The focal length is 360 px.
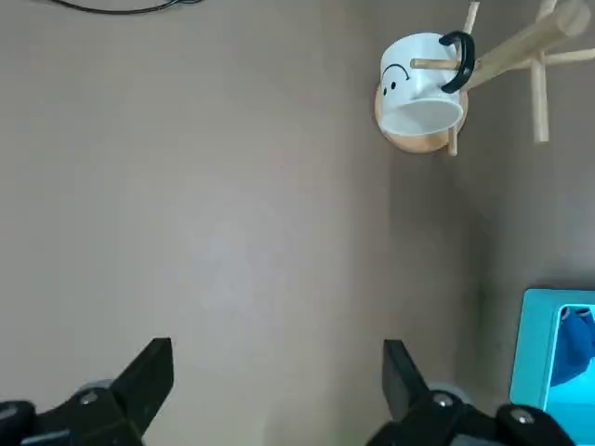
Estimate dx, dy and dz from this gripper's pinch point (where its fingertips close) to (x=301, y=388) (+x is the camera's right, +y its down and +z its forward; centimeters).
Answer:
(1.3, 24.9, 51.3)

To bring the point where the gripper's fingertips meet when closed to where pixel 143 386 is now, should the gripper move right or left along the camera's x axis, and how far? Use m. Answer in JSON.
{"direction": "left", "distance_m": 0.042}

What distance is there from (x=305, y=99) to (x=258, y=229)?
23.0 cm

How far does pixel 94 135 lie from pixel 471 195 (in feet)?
2.130

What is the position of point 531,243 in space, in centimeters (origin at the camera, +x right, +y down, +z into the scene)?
(40.9, 2.8, 63.0)

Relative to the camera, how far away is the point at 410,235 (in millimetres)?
628

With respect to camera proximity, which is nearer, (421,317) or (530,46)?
(530,46)

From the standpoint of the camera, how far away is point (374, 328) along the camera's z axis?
65.2 cm

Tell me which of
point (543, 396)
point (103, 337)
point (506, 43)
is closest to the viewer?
point (506, 43)

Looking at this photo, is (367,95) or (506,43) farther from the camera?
(367,95)

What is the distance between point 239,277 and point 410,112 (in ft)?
1.275

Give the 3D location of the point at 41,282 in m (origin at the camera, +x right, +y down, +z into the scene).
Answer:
(-0.460, 0.096, 0.638)

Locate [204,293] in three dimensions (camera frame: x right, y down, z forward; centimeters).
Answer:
(-16.9, 11.6, 64.2)

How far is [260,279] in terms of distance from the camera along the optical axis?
0.639m

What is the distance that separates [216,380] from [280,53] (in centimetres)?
58.6

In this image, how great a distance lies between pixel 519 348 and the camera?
64.7 cm

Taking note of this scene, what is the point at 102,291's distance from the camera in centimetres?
64.1

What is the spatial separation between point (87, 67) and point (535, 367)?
89.5 cm

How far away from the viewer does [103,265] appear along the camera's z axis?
0.634 m

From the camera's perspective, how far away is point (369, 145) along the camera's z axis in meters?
0.606

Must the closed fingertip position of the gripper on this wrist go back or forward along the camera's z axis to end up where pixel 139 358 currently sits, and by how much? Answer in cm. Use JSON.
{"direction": "back", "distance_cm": 3.4}

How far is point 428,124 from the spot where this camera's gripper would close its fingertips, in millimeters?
386

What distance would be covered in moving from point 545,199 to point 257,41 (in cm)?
55.6

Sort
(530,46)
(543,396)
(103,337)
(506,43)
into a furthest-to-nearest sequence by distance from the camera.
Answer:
(103,337)
(543,396)
(506,43)
(530,46)

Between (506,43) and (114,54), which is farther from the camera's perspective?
(114,54)

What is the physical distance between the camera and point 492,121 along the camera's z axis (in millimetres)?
599

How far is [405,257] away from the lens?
0.634m
